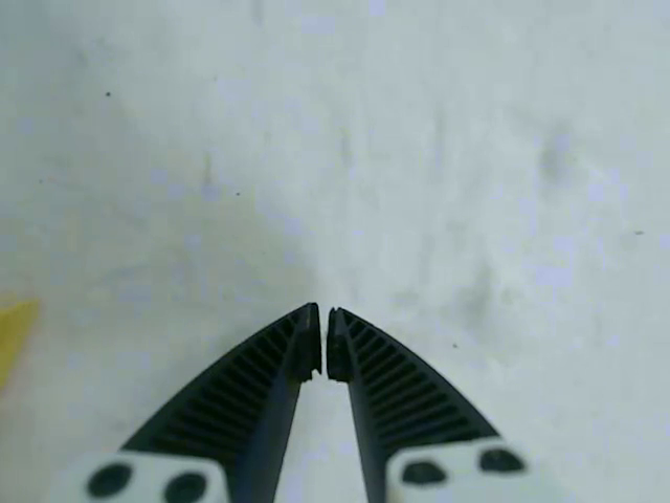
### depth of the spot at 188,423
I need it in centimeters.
approximately 8.8 centimeters

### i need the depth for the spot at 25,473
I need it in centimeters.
approximately 13.4 centimeters

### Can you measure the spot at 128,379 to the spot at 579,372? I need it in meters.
approximately 0.132 meters

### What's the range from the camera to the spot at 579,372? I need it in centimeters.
approximately 14.4 centimeters

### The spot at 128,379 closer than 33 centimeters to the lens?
yes

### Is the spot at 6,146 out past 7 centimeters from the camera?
yes

